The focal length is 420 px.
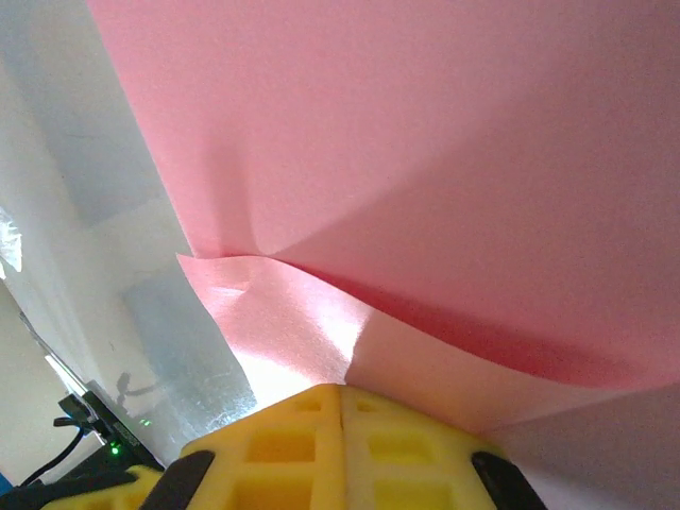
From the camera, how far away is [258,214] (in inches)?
3.22

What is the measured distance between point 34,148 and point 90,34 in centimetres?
9.2

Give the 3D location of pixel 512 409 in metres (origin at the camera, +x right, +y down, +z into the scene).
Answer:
(0.026, 0.023, 0.063)

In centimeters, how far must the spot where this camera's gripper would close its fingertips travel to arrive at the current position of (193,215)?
5.6

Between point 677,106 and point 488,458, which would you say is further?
point 488,458

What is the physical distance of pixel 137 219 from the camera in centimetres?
12.5

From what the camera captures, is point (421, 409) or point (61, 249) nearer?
point (421, 409)

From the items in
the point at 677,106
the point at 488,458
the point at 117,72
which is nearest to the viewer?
the point at 677,106

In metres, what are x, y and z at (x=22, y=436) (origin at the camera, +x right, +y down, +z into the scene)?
(-0.472, 0.271, 0.620)

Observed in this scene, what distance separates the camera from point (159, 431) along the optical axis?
0.949 ft

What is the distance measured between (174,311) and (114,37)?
8.7 centimetres

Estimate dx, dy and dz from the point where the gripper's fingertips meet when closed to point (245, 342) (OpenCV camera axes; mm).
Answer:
(-26, -10, 19)

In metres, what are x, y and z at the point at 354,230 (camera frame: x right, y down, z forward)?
(0.003, -0.004, 0.067)

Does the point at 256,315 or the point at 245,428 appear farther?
the point at 256,315

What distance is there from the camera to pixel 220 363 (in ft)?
0.45

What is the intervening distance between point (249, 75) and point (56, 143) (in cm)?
11.0

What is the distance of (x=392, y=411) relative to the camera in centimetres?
7.7

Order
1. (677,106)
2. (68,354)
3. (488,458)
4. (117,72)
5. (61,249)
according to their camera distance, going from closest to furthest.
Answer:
(677,106), (488,458), (117,72), (61,249), (68,354)

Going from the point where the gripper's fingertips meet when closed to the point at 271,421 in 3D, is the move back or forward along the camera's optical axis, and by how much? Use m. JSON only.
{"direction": "back", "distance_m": 0.021}

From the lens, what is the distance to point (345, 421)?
7.3 centimetres

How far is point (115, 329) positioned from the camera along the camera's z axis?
22.2cm

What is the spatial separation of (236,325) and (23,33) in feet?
0.32

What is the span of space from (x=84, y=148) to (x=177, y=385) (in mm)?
114

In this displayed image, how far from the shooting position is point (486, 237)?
52 mm

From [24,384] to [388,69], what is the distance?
75.4 cm

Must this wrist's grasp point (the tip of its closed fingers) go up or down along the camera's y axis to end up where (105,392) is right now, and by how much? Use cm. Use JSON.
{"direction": "down", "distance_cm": 9.6}

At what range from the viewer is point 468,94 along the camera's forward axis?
0.04m
